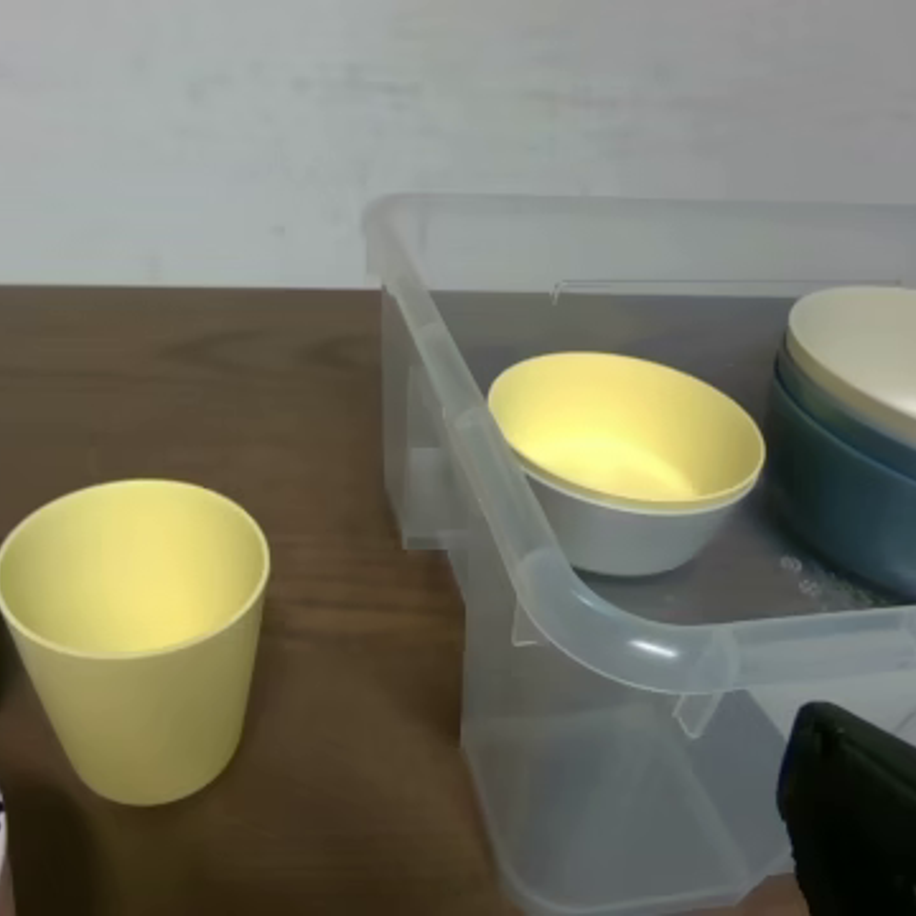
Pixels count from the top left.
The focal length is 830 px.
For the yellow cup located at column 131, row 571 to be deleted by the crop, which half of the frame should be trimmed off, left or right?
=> left
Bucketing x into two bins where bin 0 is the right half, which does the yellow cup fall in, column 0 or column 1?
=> column 1
